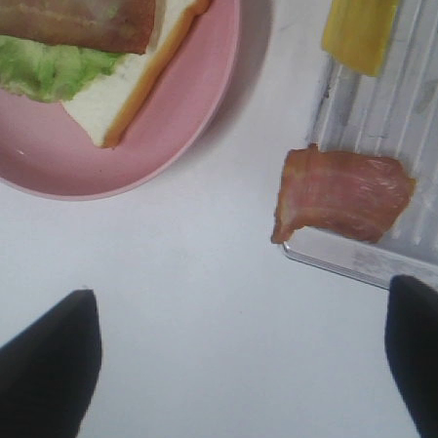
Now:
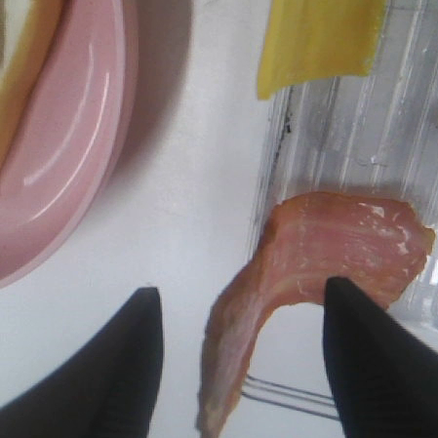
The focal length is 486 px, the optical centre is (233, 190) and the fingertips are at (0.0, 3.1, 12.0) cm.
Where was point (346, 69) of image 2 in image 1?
[364, 70]
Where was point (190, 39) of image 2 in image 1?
[267, 50]
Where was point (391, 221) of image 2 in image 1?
[387, 173]
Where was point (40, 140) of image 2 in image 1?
[161, 107]
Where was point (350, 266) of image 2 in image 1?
[358, 205]
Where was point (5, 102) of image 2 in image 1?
[150, 73]
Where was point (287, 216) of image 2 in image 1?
[319, 162]
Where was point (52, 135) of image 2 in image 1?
[170, 102]
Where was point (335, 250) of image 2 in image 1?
[348, 193]
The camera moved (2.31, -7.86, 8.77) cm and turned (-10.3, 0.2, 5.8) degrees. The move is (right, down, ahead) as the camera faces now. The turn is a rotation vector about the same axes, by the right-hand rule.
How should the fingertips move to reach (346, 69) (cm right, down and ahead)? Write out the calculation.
Same point in image 1: (364, 70)
Lens distortion: small
Corrected for the turn = (364, 70) rotated by (10.3, -0.2, -5.8) degrees = (353, -42)
Disparity in y = -42 − 69 = -111 px
Pixels from centre = -42 − 190 = -232 px
Depth = (focal length × move down − pixels from centre × move ahead) ÷ disparity = (486 × (-7.86) − (-232) × 8.77) ÷ (-111) = (-3819.96 − (-2034.64)) ÷ (-111) = -1785.32 ÷ (-111) = 16.1 cm
Right of the camera = (x − centre x) × depth ÷ focal length = (346 − 233) × 16.1 ÷ 486 = 3.7 cm
Down from the camera = (y − centre y) × depth ÷ focal length = (69 − 190) × 16.1 ÷ 486 = -4.0 cm
Offset = (right, down, depth) − fingertips = (3.7, -4.0, 16.1) − (0.0, 3.1, 12.0) = (3.7, -7.1, 4.1) cm
Would closing now pinch that exact spot? no
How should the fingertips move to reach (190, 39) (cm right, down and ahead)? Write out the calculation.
Same point in image 1: (267, 50)
Lens distortion: small
Corrected for the turn = (267, 50) rotated by (10.3, -0.2, -5.8) degrees = (248, -54)
Disparity in y = -54 − 39 = -93 px
Pixels from centre = -54 − 190 = -244 px
Depth = (focal length × move down − pixels from centre × move ahead) ÷ disparity = (486 × (-7.86) − (-244) × 8.77) ÷ (-93) = (-3819.96 − (-2139.88)) ÷ (-93) = -1680.08 ÷ (-93) = 18.1 cm
Right of the camera = (x − centre x) × depth ÷ focal length = (190 − 233) × 18.1 ÷ 486 = -1.6 cm
Down from the camera = (y − centre y) × depth ÷ focal length = (39 − 190) × 18.1 ÷ 486 = -5.6 cm
Offset = (right, down, depth) − fingertips = (-1.6, -5.6, 18.1) − (0.0, 3.1, 12.0) = (-1.6, -8.7, 6.1) cm
Would closing now pinch that exact spot? no
